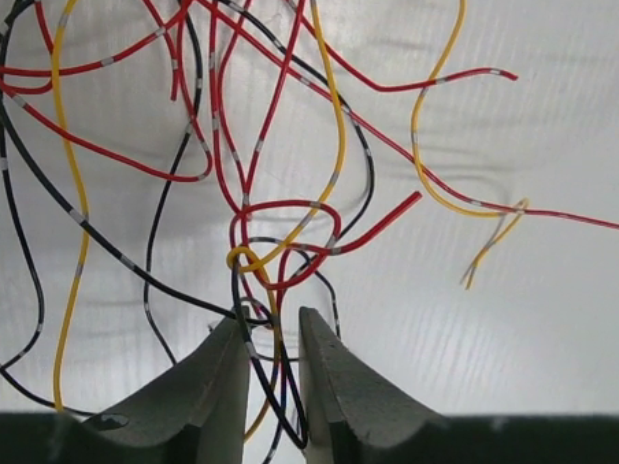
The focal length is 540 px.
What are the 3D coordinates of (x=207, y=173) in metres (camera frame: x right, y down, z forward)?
(-0.033, -0.018, 0.168)

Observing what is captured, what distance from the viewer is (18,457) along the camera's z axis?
0.030m

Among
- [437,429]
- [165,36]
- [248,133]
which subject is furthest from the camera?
[248,133]

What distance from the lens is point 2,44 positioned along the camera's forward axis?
0.438 ft

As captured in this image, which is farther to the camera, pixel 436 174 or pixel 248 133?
pixel 436 174

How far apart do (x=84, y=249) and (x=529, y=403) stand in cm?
24.1

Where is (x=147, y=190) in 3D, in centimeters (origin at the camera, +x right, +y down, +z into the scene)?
(-5.1, -1.3, 16.3)

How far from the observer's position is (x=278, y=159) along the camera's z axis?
17.5 centimetres

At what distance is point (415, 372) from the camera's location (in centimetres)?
24.5

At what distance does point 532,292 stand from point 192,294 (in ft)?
0.511

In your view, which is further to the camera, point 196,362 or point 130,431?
point 196,362

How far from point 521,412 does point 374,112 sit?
19.7 cm

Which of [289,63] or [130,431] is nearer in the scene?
[130,431]

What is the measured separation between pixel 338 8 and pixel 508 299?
150 millimetres

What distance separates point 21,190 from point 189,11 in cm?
7.0

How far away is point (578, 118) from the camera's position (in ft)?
0.700

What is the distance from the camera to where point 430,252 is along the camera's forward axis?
0.216 meters

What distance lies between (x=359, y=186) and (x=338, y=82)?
0.123 feet

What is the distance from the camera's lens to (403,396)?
0.084 meters

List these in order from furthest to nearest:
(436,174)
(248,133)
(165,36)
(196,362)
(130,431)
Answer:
1. (436,174)
2. (248,133)
3. (165,36)
4. (196,362)
5. (130,431)

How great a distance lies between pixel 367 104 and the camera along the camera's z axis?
0.178 m

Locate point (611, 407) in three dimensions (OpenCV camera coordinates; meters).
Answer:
(0.177, 0.103, 0.320)

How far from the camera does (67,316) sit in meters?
0.172
